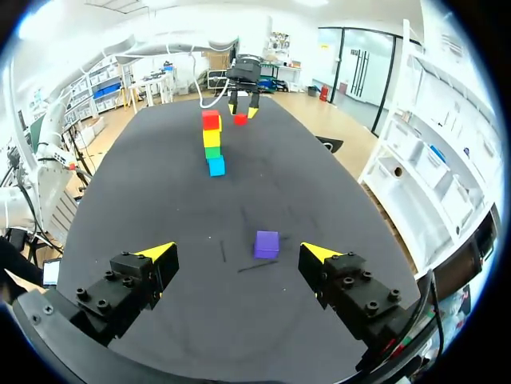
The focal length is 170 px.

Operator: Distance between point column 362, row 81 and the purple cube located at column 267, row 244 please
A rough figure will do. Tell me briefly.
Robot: I'd say 4.1 m.
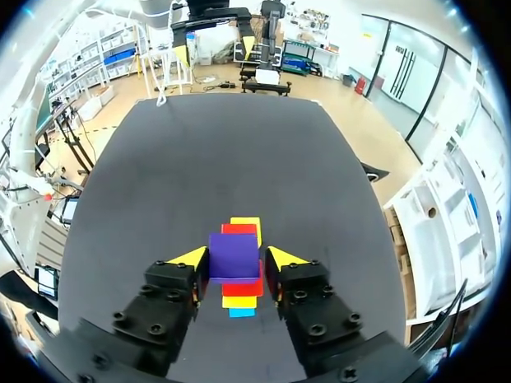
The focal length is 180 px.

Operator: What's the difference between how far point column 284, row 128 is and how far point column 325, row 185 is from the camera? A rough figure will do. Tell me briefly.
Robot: 0.1 m behind.
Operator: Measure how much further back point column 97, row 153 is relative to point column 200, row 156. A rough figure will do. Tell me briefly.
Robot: Roughly 1.0 m.
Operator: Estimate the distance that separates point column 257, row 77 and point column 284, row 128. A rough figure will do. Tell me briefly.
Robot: Approximately 1.9 m.
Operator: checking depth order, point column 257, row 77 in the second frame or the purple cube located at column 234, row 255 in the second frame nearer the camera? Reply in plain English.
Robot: The purple cube located at column 234, row 255 in the second frame.
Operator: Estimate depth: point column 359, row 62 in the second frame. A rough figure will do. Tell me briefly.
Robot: 2.7 m, roughly.
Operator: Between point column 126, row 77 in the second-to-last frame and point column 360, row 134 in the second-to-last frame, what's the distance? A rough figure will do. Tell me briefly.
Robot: Looks like 5.5 m.
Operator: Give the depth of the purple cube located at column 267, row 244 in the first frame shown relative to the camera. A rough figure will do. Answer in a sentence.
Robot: The camera is 0.2 m from the purple cube located at column 267, row 244 in the first frame shown.
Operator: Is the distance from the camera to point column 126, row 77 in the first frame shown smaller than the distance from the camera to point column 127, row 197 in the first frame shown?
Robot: no
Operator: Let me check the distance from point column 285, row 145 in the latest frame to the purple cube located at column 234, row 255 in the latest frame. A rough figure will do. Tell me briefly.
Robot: About 0.3 m.
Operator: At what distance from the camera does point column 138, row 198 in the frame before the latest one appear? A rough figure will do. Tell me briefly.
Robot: Approximately 0.3 m.
